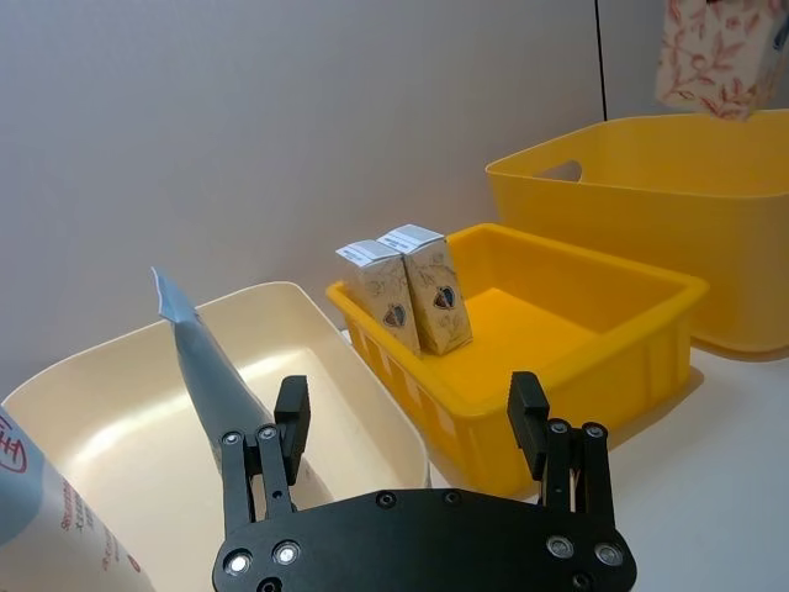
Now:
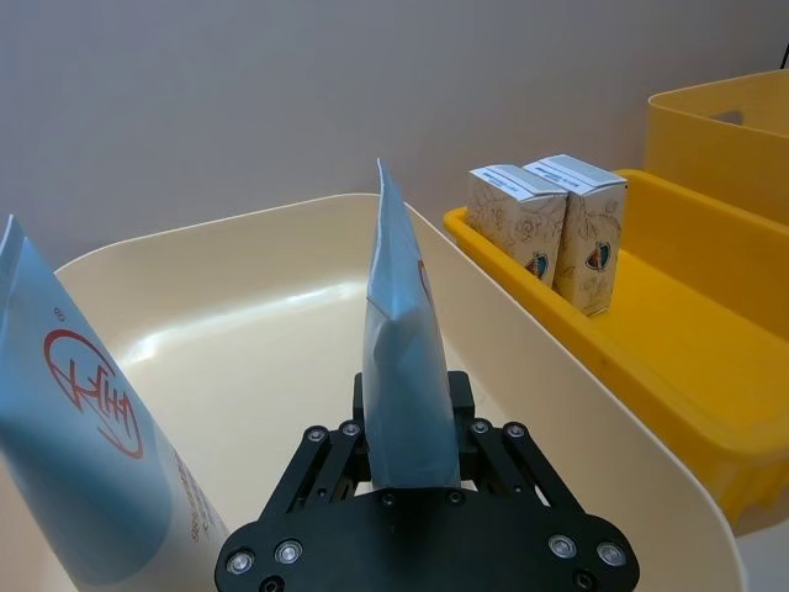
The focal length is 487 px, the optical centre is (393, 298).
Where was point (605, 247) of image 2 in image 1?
[447, 289]
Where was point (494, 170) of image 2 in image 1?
[352, 247]
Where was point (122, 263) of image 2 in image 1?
[77, 372]
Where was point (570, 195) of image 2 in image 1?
[403, 255]
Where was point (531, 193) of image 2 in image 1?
[371, 259]
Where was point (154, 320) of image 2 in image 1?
[109, 415]
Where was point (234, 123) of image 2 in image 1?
[152, 249]
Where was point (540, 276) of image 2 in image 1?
[401, 323]
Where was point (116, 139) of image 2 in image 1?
[60, 278]
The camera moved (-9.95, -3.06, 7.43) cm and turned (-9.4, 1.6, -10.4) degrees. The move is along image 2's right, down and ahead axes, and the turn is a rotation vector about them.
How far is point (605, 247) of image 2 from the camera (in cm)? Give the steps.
In image 1: (447, 289)
Lens distortion: small
With the camera's turn undone = (447, 289) rotated by (9.4, -1.6, 10.4) degrees = (442, 218)
Shift in x = 442 − 605 = -163 px
Pixels from centre = 442 − 393 = 49 px
Depth = (focal length × move right − pixels from centre × move ahead) / shift = (487 × (-9.95) − 49 × 7.43) / (-163) = (-4845.65 − 364.07) / (-163) = -5209.72 / (-163) = 32.0 cm
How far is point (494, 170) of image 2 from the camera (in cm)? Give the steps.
In image 1: (352, 247)
Lens distortion: small
With the camera's turn undone = (352, 247) rotated by (9.4, -1.6, 10.4) degrees = (354, 156)
Shift in x = 354 − 494 = -140 px
Pixels from centre = 354 − 393 = -39 px
Depth = (focal length × move right − pixels from centre × move ahead) / shift = (487 × (-9.95) − (-39) × 7.43) / (-140) = (-4845.65 − (-289.77)) / (-140) = -4555.88 / (-140) = 32.5 cm
